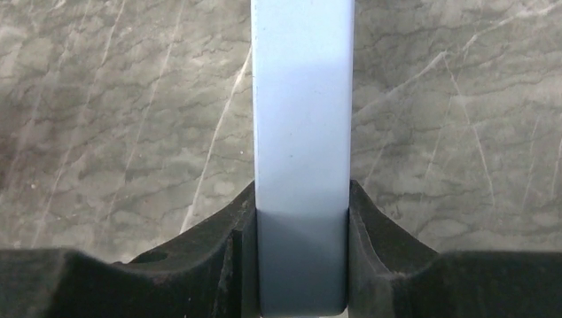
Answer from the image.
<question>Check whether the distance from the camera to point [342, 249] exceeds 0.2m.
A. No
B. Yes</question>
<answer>A.</answer>
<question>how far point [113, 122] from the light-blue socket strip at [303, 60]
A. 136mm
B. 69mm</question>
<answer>A.</answer>
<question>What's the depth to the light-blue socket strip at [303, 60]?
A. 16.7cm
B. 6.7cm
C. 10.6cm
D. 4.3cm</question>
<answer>C.</answer>
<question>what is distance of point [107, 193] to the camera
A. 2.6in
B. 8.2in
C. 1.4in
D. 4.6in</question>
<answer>B.</answer>
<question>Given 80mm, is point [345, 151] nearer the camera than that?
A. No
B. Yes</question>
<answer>A.</answer>
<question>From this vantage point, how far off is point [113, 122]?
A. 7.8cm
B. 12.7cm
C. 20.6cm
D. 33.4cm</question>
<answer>C.</answer>
